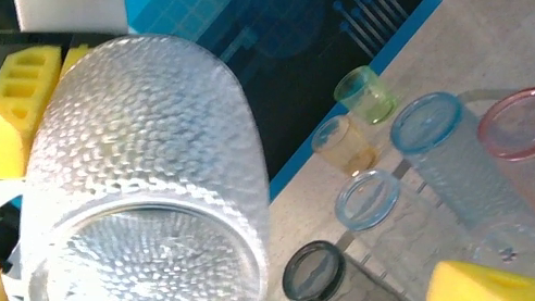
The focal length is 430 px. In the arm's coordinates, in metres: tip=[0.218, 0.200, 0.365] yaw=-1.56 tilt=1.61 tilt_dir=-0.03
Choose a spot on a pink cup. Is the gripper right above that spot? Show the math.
Pink cup: at (523, 123)
Going straight down, the gripper lands at: (215, 284)
Error right in the image ≈ 0.118 m
Error up in the image ≈ 0.193 m
Image right, in the arm's axes = (cos(yaw), sin(yaw)) = (cos(-1.56), sin(-1.56)) = (0.011, -1.000)
Image up, in the arm's axes = (-sin(yaw), cos(yaw)) = (1.000, 0.011)
Move = error right × image right + error up × image up = 0.118 × (0.011, -1.000) + 0.193 × (1.000, 0.011) = (0.194, -0.116) m
Goal = tip + move = (0.218, 0.200) + (0.194, -0.116) = (0.412, 0.084) m
Distance to move = √(0.194² + (-0.116)²) = 0.226 m
Lined up (within 0.02 m)? 0.226 ≥ 0.02, so no
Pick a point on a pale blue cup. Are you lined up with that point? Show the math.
Pale blue cup: at (431, 134)
Going straight down, the gripper lands at: (215, 284)
Error right in the image ≈ 0.074 m
Error up in the image ≈ 0.252 m
Image right, in the arm's axes = (cos(yaw), sin(yaw)) = (cos(-1.56), sin(-1.56)) = (0.011, -1.000)
Image up, in the arm's axes = (-sin(yaw), cos(yaw)) = (1.000, 0.011)
Move = error right × image right + error up × image up = 0.074 × (0.011, -1.000) + 0.252 × (1.000, 0.011) = (0.253, -0.071) m
Goal = tip + move = (0.218, 0.200) + (0.253, -0.071) = (0.471, 0.129) m
Distance to move = √(0.253² + (-0.071)²) = 0.263 m
Lined up (within 0.02 m)? 0.263 ≥ 0.02, so no
